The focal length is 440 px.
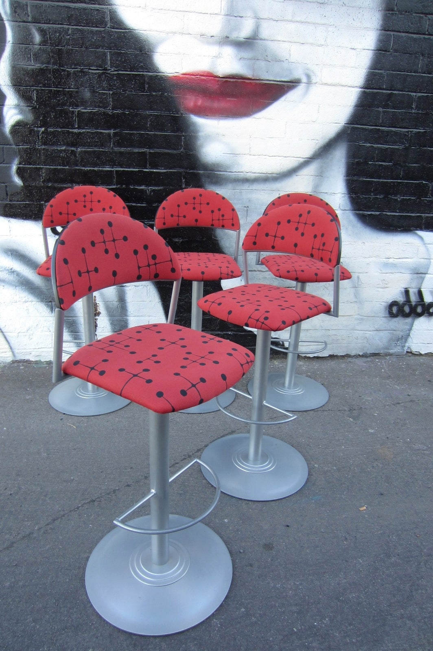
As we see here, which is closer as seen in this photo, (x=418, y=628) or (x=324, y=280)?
(x=418, y=628)

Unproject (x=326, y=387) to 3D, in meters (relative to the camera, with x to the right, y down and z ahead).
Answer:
(0.68, 0.39, 2.72)

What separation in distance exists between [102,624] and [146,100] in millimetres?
2517

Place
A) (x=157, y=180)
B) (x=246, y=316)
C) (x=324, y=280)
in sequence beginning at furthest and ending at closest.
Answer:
(x=157, y=180) > (x=324, y=280) > (x=246, y=316)

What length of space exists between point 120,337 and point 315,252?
1025 mm

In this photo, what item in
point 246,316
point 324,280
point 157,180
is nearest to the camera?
point 246,316

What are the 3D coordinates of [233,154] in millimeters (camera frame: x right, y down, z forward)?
(104, -1049, 2672)

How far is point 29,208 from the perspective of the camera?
8.57 ft

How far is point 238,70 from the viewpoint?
2.54m

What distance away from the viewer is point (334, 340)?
3.09m

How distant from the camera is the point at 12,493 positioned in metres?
1.75

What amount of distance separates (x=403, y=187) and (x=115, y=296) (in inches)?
79.5

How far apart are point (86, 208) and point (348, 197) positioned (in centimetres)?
164

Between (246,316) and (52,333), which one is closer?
(246,316)

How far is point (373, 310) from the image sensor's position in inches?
121

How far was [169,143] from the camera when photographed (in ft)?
8.55

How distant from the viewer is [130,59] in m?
2.46

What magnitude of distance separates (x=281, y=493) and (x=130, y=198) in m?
1.89

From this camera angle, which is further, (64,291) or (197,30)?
(197,30)

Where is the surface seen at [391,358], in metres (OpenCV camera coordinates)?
(1.27, 0.24, 3.16)

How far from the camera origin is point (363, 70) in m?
2.64

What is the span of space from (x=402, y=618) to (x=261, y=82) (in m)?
2.66

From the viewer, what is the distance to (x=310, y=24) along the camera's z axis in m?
2.53
